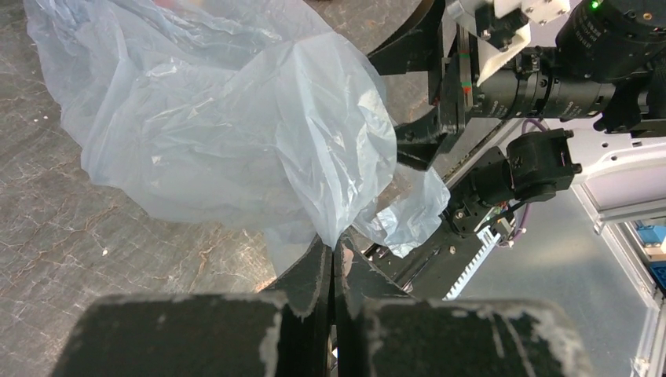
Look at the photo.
[request] If I drew a straight line from the surface at (156, 257) to the surface at (584, 60), how long would it be (millimetres)?
[reply] 373 mm
[request] Quick one: the surface at (292, 271) nearer the lens than the surface at (298, 330)? True or false?
[reply] false
[request] Tell me how far into the scene the surface at (156, 257) sits, measured from the camera. I need it in millimetres.
[reply] 313 mm
[request] Is the surface at (495, 125) nearer the camera than the surface at (47, 70), or is it the reverse?
[reply] the surface at (47, 70)
[request] Work out how far the surface at (586, 239) is from the camera's viewpoint. I need it in millimetres.
[reply] 676 mm
[request] What's the straight distance from the surface at (586, 239) over to the surface at (495, 125) (millimetres)?
[reply] 304 mm
[request] Give the depth of the surface at (584, 60) relative to the camera. I need it in millimetres.
[reply] 220 mm
